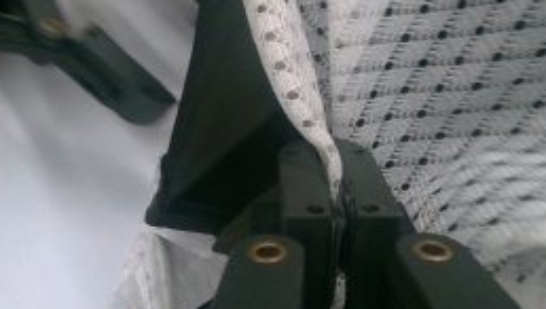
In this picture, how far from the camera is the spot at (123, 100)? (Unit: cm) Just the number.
18.5
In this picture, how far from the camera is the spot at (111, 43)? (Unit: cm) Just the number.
17.9
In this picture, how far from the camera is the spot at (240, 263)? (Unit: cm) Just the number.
6.8
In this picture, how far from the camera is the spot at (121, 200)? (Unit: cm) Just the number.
19.3
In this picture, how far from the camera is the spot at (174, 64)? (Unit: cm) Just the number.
24.6
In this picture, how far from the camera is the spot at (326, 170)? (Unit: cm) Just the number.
9.6
